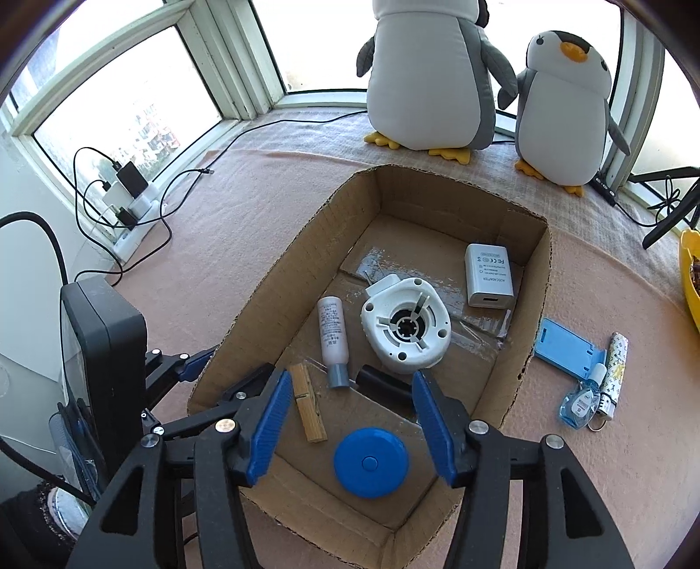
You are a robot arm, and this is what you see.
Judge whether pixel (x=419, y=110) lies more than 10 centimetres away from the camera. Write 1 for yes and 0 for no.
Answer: 1
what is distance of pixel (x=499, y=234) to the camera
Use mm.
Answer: 200 millimetres
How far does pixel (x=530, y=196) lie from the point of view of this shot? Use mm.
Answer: 251 millimetres
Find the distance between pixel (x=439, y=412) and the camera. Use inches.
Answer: 3.3 inches
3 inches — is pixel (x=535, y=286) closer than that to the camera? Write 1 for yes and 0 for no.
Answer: 0
